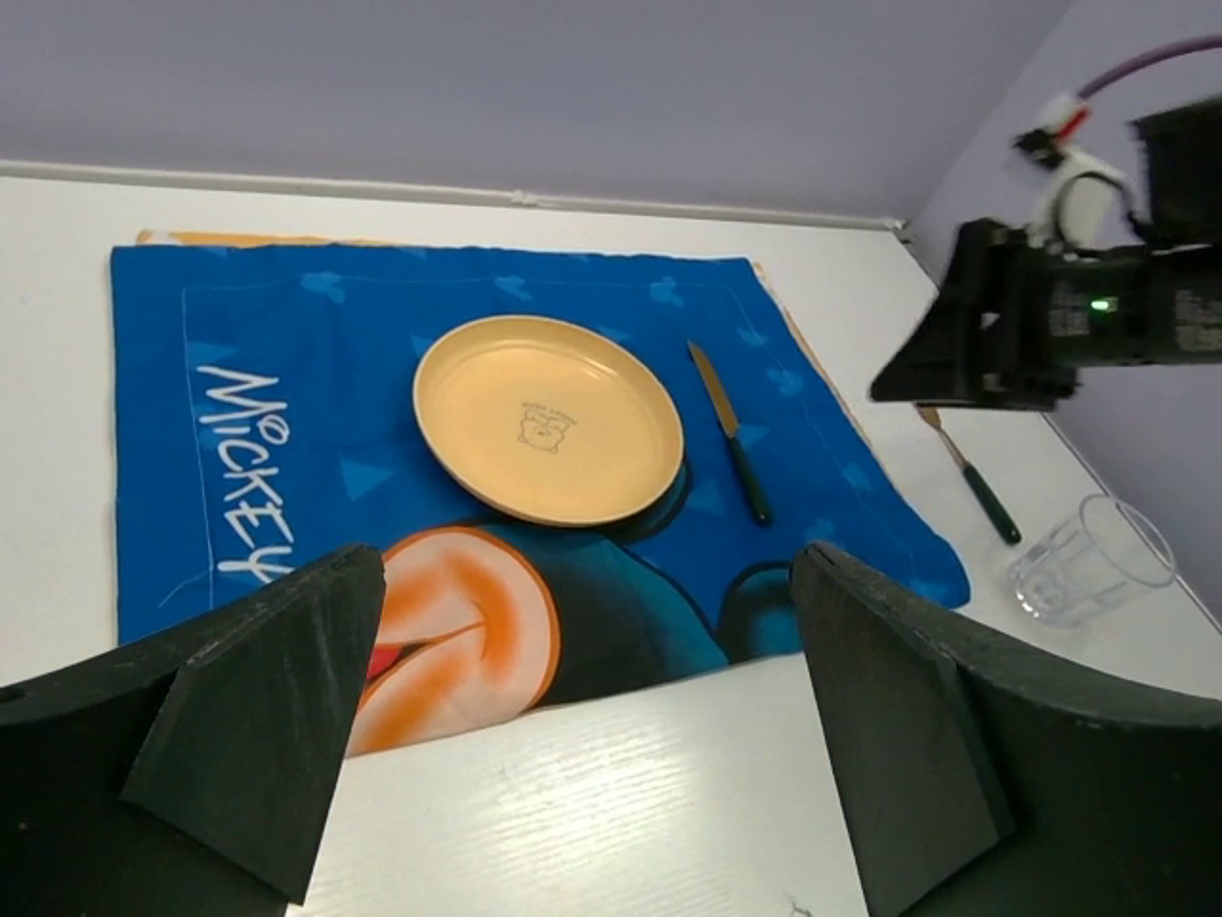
Q: So how far away from us is the dark handle at (995,511) in this picture? (Unit: inches)
A: approximately 26.2 inches
Q: So how far away from us is the blue cloth in this picture? (Unit: inches)
A: approximately 18.6 inches
Q: So how far away from us is the plate in this picture? (Unit: inches)
A: approximately 22.0 inches
Q: So how far away from us is the gold knife at (728,419) in this picture? (Unit: inches)
A: approximately 24.5 inches
Q: Can you estimate how wide the plate actually is? (Unit: inches)
A: approximately 7.8 inches
